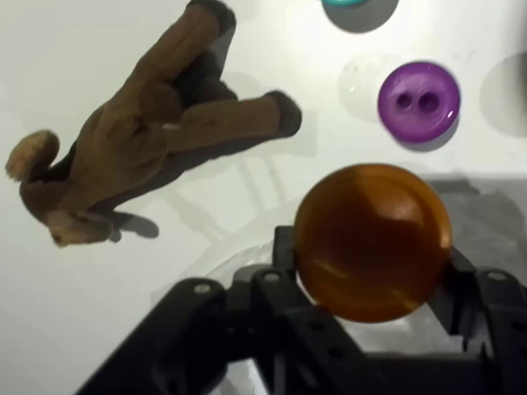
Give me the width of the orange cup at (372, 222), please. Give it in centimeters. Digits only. 4.9
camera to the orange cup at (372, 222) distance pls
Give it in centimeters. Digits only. 14.4
